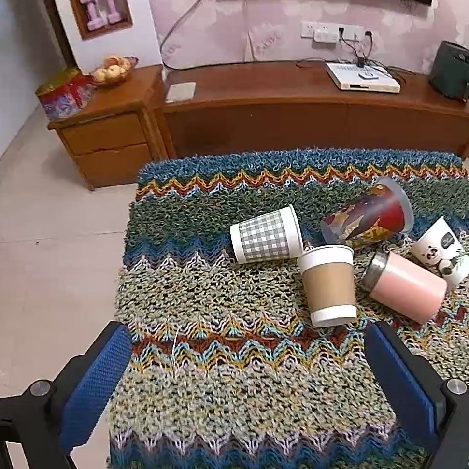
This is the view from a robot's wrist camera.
Operator: On which side should I place a label so it stays clear of the dark red tumbler, left or right?
Robot: Left
Operator: If a reach ended at the dark red tumbler instead of the grey-and-white checked cup at (267, 235), which way must the arm go to fix it, left or right?
Robot: Left
Operator: If a marble started at the brown-sleeved cup at (328, 285) and rolled straight toward the right edge of the photo, would it cross the photo's centre line?
Robot: No
